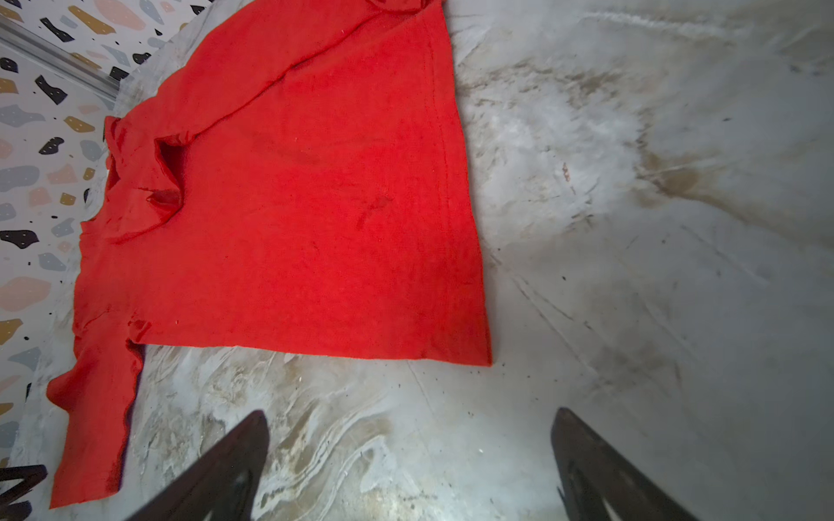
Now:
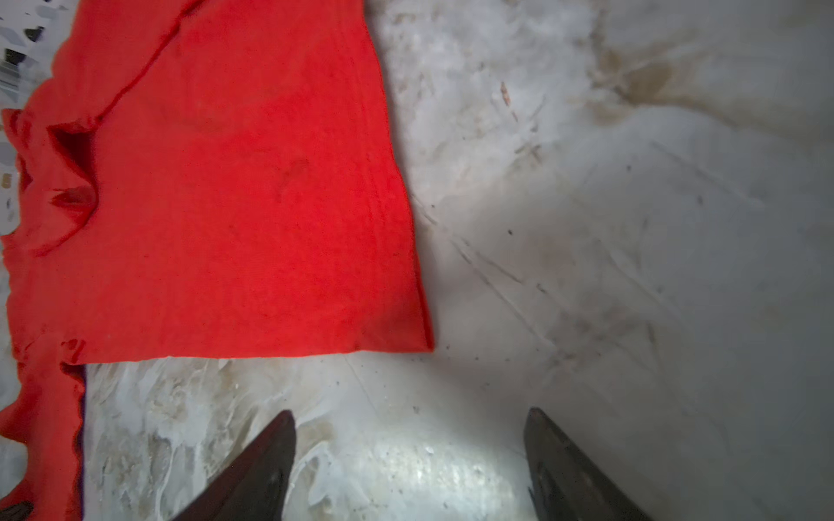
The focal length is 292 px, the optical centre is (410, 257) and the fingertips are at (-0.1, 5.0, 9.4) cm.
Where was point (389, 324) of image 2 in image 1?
[455, 339]
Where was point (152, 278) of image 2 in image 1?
[229, 276]
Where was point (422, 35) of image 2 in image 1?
[500, 117]
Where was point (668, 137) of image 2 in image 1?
[695, 223]
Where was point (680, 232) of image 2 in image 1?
[702, 295]
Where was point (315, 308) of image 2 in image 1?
[385, 319]
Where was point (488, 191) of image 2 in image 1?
[547, 244]
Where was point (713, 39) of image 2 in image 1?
[732, 158]
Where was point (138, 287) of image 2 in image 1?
[213, 282]
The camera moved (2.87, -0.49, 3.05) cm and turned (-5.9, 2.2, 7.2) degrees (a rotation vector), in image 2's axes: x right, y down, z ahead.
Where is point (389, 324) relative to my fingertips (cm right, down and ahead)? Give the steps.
Same point in image 1: (455, 339)
Lens distortion: small
Corrected for the turn = (455, 339) rotated by (5.9, -2.2, -7.2) degrees = (451, 302)
Disparity in x = 451 - 389 = 62 px
Pixels from centre = 451 - 410 = 41 px
Depth = (focal length * move right - pixels from centre * move ahead) / disparity = (292 * 2.87 - 41 * 3.05) / 62 = (838.04 - 125.05) / 62 = 712.99 / 62 = 11.5 cm
Right of the camera = (x - centre x) * depth / focal length = (389 - 410) * 11.5 / 292 = -0.8 cm
Down from the camera = (y - centre y) * depth / focal length = (324 - 257) * 11.5 / 292 = 2.6 cm
From the fingertips = (right, down, depth) - fingertips = (-0.8, 2.6, 11.5) - (-0.1, 5.0, 9.4) = (-0.7, -2.4, 2.1) cm
Between the fingers? no
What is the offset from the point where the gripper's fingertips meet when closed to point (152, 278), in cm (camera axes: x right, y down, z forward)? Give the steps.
Same point in image 1: (229, 276)
Lens distortion: small
Corrected for the turn = (229, 276) rotated by (5.9, -2.2, -7.2) degrees = (216, 270)
Disparity in x = 216 - 152 = 64 px
Pixels from centre = 216 - 410 = -194 px
Depth = (focal length * move right - pixels from centre * move ahead) / disparity = (292 * 2.87 - (-194) * 3.05) / 64 = (838.04 - (-591.7)) / 64 = 1429.74 / 64 = 22.3 cm
Right of the camera = (x - centre x) * depth / focal length = (152 - 410) * 22.3 / 292 = -19.7 cm
Down from the camera = (y - centre y) * depth / focal length = (278 - 257) * 22.3 / 292 = 1.6 cm
From the fingertips = (right, down, depth) - fingertips = (-19.7, 1.6, 22.3) - (-0.1, 5.0, 9.4) = (-19.6, -3.4, 12.9) cm
Between the fingers? no
